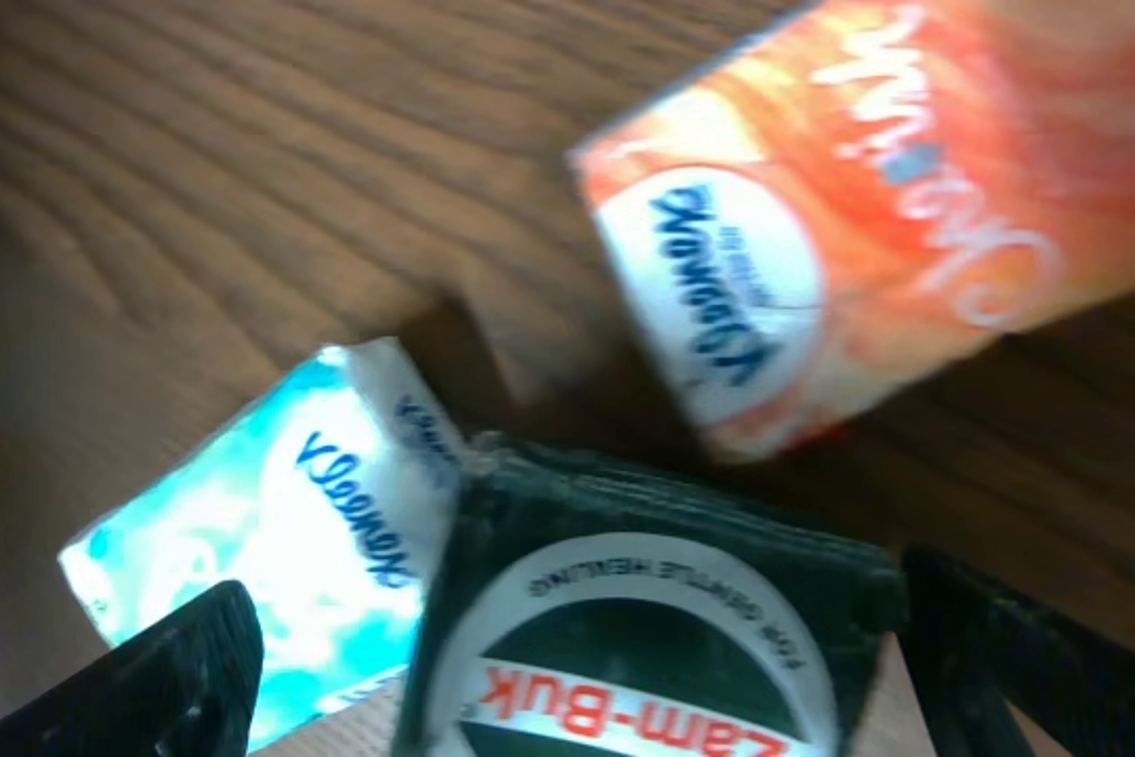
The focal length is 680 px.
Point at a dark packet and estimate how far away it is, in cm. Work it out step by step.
Location: (656, 623)
Endpoints: (432, 589), (867, 693)
Size in the image = sqrt((867 - 432)**2 + (693 - 589)**2) = 447 px
Physical size ~ 5.6 cm
Depth = focal length * physical size / size in the image = 680 * 5.6 / 447 = 8.5 cm
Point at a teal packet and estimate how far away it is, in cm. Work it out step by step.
Location: (301, 507)
Endpoints: (212, 440), (392, 676)
Size in the image = sqrt((392 - 212)**2 + (676 - 440)**2) = 297 px
Physical size ~ 5.2 cm
Depth = focal length * physical size / size in the image = 680 * 5.2 / 297 = 11.9 cm
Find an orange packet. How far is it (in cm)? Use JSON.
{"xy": [936, 169], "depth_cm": 8.4}
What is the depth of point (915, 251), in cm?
8.5
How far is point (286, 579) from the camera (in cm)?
11.4
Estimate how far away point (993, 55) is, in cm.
8.2
